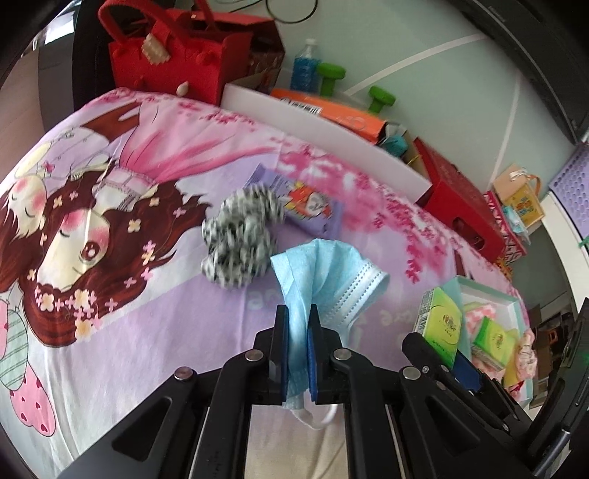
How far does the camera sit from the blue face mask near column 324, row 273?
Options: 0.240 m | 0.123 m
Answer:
0.123 m
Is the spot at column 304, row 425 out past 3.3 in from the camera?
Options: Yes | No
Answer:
Yes
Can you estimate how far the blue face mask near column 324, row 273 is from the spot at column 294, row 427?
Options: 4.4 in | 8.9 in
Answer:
4.4 in
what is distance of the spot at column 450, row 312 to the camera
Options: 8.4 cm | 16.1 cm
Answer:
16.1 cm
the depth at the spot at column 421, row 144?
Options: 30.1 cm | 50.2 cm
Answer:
50.2 cm
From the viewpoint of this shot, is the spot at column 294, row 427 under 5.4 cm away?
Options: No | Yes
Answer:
No
